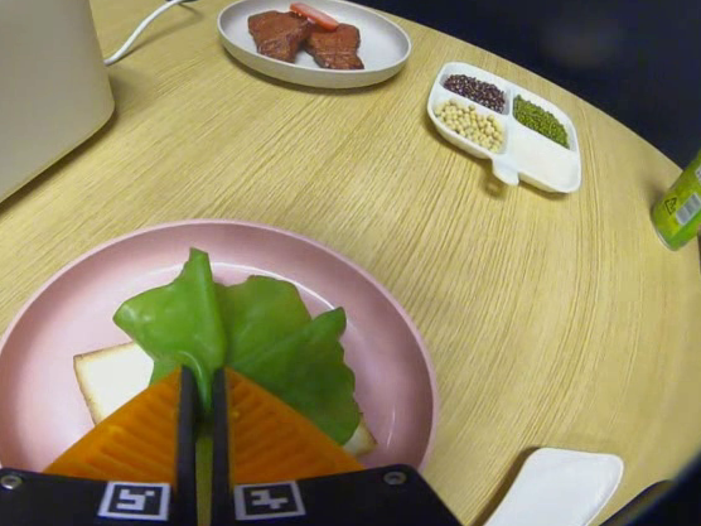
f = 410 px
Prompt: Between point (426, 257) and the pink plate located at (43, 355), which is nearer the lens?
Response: The pink plate located at (43, 355).

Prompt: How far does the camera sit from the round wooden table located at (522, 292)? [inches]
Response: 10.5 inches.

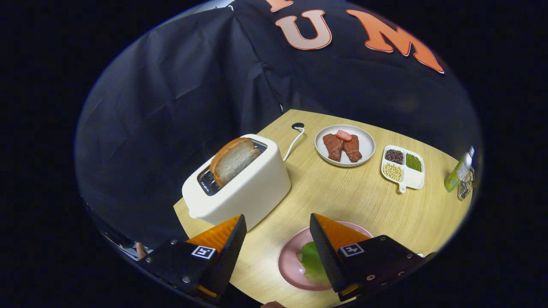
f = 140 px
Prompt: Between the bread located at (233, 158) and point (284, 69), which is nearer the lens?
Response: The bread located at (233, 158).

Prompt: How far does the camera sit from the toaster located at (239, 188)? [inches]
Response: 8.5 inches.

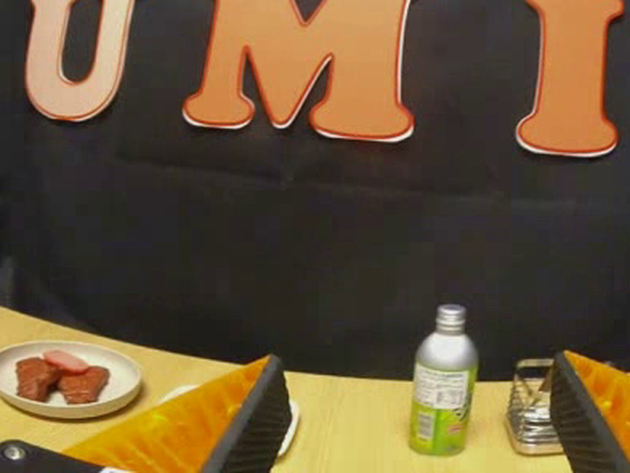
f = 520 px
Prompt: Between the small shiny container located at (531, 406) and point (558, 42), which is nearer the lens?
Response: The small shiny container located at (531, 406).

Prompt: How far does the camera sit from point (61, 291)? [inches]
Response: 39.6 inches.

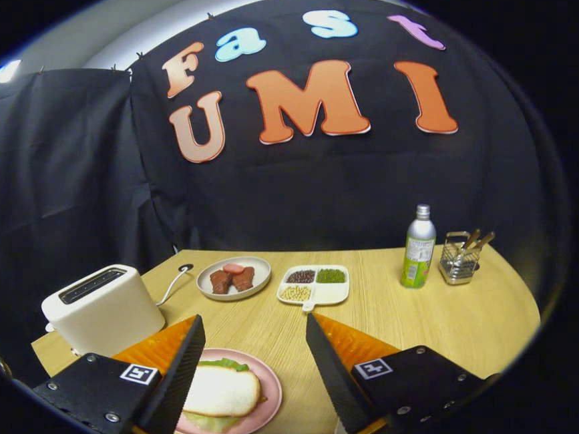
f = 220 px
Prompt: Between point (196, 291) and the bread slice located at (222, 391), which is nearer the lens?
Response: The bread slice located at (222, 391).

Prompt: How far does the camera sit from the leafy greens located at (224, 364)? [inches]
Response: 8.9 inches.

